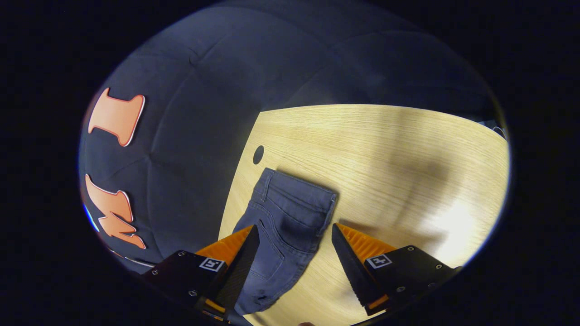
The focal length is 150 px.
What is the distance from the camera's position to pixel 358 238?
3.91 inches

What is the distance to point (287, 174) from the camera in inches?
9.65

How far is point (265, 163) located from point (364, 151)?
216 mm

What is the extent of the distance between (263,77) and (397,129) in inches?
15.55

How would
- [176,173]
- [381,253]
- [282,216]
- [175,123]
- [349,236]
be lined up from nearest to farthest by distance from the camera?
[381,253] < [349,236] < [282,216] < [175,123] < [176,173]

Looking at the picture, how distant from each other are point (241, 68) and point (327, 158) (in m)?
0.379

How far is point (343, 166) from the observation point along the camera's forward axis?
0.168m

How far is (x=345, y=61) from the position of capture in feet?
0.904

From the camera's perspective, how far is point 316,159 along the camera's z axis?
0.672 ft

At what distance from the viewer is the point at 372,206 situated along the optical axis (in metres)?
0.126

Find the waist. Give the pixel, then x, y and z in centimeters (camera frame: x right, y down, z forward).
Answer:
(294, 199), at (0.6, 5.1, 19.2)

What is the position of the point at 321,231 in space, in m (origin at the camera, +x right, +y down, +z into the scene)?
(0.037, 0.087, 0.153)

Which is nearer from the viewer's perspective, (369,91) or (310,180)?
(310,180)

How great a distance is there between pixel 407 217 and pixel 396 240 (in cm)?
2.7

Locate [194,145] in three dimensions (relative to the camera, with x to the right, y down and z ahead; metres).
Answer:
(-0.265, -0.066, 0.333)

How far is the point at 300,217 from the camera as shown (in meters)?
0.177

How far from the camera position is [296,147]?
249 mm

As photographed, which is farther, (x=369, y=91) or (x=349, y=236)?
(x=369, y=91)
